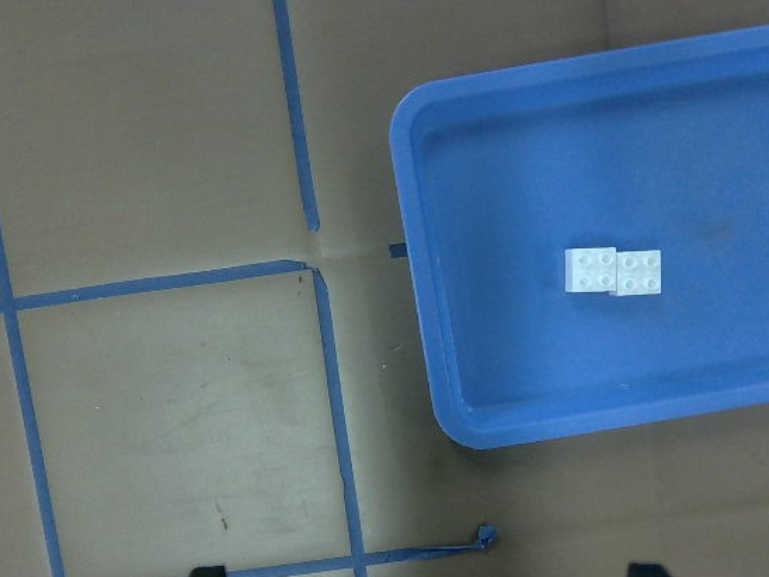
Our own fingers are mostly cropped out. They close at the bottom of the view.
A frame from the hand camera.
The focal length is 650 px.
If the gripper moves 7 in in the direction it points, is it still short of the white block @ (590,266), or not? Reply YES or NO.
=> YES
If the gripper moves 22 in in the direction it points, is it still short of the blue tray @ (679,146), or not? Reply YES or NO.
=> NO
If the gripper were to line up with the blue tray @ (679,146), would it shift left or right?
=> Right
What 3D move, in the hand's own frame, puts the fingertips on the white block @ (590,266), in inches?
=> Right by 5.5 in, up by 2.9 in, forward by 12.9 in
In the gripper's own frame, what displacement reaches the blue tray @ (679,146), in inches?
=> Right by 8.3 in, up by 6.4 in, forward by 13.8 in
